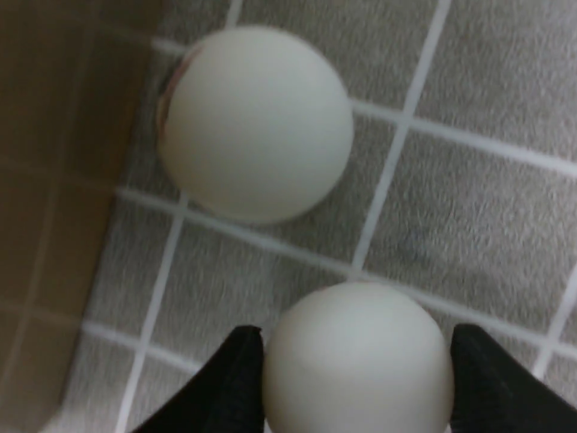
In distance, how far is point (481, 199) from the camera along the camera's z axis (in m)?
0.119

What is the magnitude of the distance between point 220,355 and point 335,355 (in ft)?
0.074

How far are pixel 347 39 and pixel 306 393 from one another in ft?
0.255

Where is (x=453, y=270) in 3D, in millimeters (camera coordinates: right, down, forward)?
(38, 12, 122)

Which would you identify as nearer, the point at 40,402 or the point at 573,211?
the point at 573,211

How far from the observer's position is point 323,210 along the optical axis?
12.9cm

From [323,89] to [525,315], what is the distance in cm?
6.7

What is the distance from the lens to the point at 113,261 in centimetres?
14.8

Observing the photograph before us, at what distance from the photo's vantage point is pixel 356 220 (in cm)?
12.7

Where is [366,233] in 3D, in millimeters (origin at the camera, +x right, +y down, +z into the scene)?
(18, 4, 127)

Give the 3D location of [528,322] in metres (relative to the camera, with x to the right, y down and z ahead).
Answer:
(0.054, 0.024, 0.118)

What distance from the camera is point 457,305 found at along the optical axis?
12.2 centimetres

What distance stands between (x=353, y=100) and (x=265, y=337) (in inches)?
2.43

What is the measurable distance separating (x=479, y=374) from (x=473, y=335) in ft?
0.045

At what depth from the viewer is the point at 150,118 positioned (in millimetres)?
140

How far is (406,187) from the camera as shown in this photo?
12.4 centimetres

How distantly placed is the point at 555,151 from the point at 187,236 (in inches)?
3.51

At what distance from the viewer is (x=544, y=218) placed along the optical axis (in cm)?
11.5

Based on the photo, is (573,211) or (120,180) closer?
(573,211)

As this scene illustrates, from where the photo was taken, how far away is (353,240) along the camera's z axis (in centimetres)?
12.8
